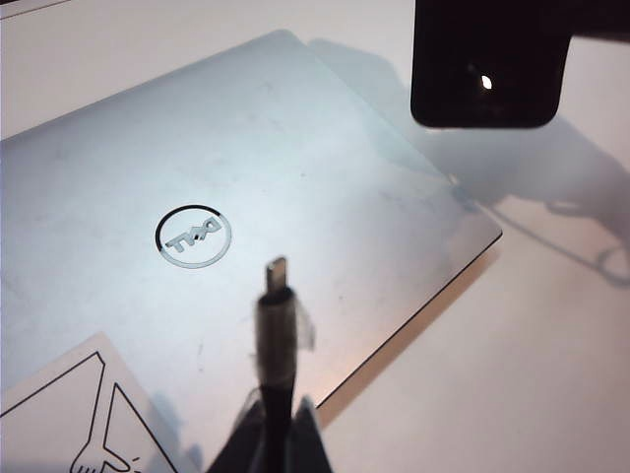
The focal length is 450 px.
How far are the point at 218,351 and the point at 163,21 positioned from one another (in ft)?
0.906

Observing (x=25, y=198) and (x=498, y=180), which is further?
(x=498, y=180)

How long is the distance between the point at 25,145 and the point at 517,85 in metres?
0.277

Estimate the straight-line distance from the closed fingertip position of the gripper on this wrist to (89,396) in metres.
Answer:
0.147

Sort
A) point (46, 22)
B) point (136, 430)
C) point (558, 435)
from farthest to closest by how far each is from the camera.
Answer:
point (46, 22) → point (558, 435) → point (136, 430)

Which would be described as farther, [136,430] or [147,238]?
[147,238]

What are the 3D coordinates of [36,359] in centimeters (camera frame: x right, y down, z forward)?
(-13.0, 5.5, 20.4)

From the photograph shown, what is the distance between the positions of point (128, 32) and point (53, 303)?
0.228m

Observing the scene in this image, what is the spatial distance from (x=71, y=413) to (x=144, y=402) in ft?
0.098

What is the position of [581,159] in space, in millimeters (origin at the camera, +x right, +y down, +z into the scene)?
(211, -64, 367)

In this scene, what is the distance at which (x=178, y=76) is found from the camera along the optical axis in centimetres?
30.4

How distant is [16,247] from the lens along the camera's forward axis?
0.745 feet

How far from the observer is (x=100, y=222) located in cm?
24.2

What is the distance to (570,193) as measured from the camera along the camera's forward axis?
34.7cm

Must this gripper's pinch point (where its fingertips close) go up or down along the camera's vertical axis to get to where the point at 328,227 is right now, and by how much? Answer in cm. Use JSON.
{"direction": "up", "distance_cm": 4.4}

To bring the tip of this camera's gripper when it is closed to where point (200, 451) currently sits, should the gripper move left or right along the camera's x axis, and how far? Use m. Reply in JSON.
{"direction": "left", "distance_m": 0.045}

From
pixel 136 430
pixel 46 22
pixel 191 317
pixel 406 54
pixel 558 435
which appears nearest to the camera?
pixel 136 430

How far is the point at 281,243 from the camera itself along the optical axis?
257 mm

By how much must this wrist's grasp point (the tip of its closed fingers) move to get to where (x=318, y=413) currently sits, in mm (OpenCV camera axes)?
(7, 54, 139)

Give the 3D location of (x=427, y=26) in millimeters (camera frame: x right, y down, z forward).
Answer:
(56, -113, 241)

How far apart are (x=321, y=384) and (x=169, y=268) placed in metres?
0.100

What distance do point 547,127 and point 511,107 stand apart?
16.2 cm

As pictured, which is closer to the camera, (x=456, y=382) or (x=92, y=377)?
(x=92, y=377)

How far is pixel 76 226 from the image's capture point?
23.9cm

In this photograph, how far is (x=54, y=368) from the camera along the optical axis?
20.4 cm

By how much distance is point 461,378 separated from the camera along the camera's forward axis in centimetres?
25.8

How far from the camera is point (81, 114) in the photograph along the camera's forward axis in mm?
274
